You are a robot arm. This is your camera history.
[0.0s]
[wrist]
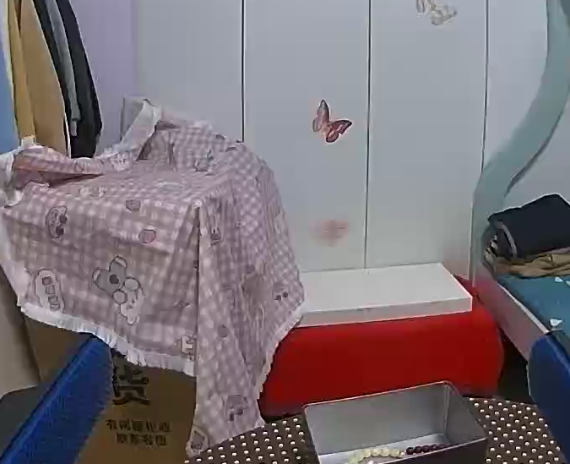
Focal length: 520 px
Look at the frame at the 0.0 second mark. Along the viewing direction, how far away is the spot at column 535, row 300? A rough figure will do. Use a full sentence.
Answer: The spot at column 535, row 300 lies at roughly 135 centimeters from the camera.
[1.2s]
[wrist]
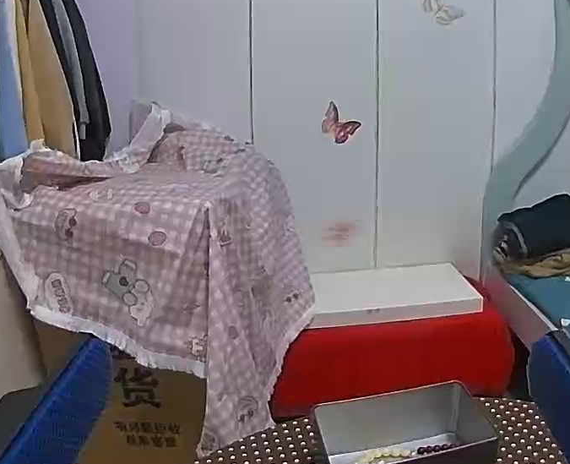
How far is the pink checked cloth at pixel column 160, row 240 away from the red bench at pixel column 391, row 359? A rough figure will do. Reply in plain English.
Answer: Straight-line distance, the pink checked cloth at pixel column 160, row 240 to the red bench at pixel column 391, row 359: 84 centimeters.
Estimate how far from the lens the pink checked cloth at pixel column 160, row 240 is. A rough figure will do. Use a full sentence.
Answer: The range from the camera to the pink checked cloth at pixel column 160, row 240 is 93 centimeters.
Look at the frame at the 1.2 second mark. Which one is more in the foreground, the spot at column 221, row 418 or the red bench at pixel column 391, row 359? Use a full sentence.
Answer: Of the spot at column 221, row 418 and the red bench at pixel column 391, row 359, the lower depth value goes to the spot at column 221, row 418.
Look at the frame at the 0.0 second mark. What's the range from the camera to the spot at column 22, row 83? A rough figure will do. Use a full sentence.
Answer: Relative to the camera, the spot at column 22, row 83 sits at a depth of 107 centimeters.
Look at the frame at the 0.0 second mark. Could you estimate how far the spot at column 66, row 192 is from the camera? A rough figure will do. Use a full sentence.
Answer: The distance between the lens and the spot at column 66, row 192 is 99 centimeters.
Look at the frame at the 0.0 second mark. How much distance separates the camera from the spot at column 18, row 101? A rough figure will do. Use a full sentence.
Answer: The spot at column 18, row 101 has a depth from the camera of 107 centimeters.
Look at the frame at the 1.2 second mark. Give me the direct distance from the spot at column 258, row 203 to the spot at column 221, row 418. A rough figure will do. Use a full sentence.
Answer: Going straight from the spot at column 258, row 203 to the spot at column 221, row 418 covers 60 centimeters.
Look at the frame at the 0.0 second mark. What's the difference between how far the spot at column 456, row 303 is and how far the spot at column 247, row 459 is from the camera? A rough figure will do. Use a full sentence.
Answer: Relative to the spot at column 247, row 459, the spot at column 456, row 303 is further back by 101 centimeters.
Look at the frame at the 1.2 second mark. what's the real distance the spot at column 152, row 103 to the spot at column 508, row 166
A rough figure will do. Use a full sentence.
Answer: As the crow flies, the spot at column 152, row 103 to the spot at column 508, row 166 is 118 centimeters.
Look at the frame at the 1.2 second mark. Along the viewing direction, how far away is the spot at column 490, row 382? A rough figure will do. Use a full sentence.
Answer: The camera sees the spot at column 490, row 382 at a depth of 151 centimeters.
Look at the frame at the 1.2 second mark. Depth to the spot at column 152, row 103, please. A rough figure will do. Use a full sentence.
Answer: The scene depth at the spot at column 152, row 103 is 151 centimeters.
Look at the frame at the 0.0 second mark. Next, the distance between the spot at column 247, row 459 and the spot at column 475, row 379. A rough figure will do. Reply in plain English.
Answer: Straight-line distance, the spot at column 247, row 459 to the spot at column 475, row 379: 124 centimeters.
